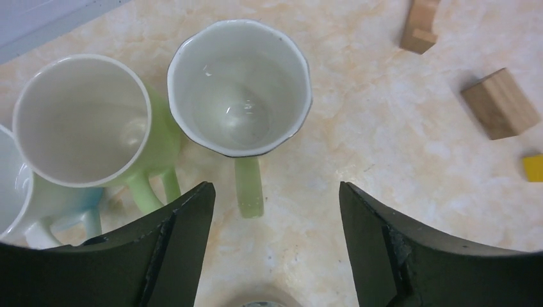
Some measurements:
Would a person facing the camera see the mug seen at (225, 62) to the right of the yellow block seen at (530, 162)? yes
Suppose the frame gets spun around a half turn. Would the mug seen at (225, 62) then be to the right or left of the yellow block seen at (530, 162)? right
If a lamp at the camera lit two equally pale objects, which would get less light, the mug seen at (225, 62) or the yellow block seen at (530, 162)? the yellow block
